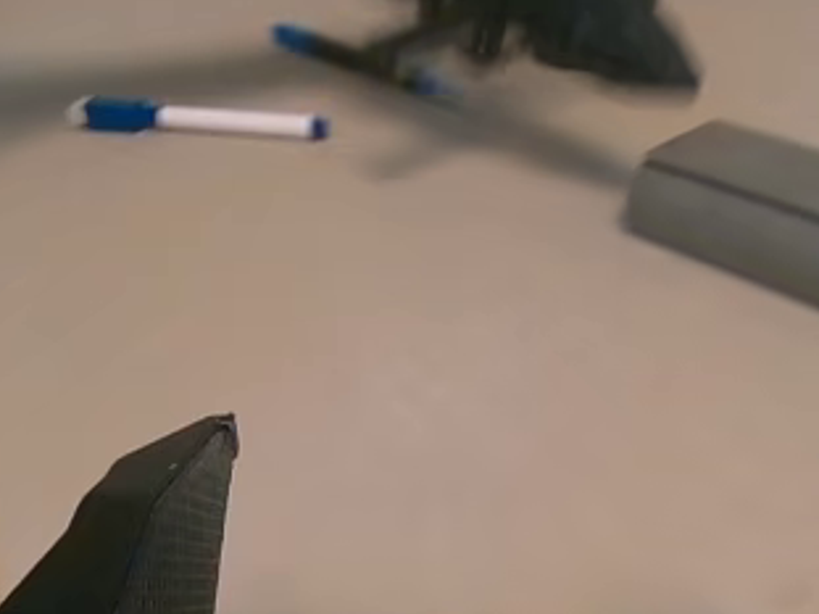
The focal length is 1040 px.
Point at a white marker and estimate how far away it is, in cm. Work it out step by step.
Pixel: (198, 119)
Opposite edges: (69, 111), (326, 133)
Span in pixels = sqrt((326 - 69)^2 + (133 - 111)^2) = 258 px
Physical span: about 11.5 cm
Depth = focal length * physical span / span in pixels = 1040 * 11.5 / 258 = 46.4 cm
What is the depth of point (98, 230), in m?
0.368
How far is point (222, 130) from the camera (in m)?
0.442
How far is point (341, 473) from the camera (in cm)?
26.4
